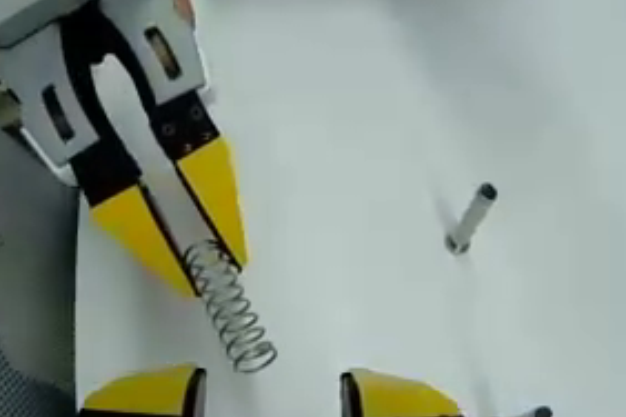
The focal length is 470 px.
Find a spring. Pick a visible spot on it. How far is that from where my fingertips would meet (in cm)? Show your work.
Where the fingertips would meet: pixel (277, 383), depth ≈ 12.5 cm
Spring: pixel (211, 269), depth ≈ 16.9 cm
Ahead = object depth - fingertip depth = 16.9 - 12.5 = 4.4 cm
Right of the fingertips ≈ -2.3 cm
Down from the fingertips ≈ -2.5 cm
Straight-line distance = sqrt(ahead^2 + right^2 + down^2) = sqrt(4.4^2 + (-2.3)^2 + (-2.5)^2) = 5.6 cm
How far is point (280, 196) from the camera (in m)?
0.307
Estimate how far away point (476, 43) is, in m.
0.401
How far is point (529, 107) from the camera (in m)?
0.349
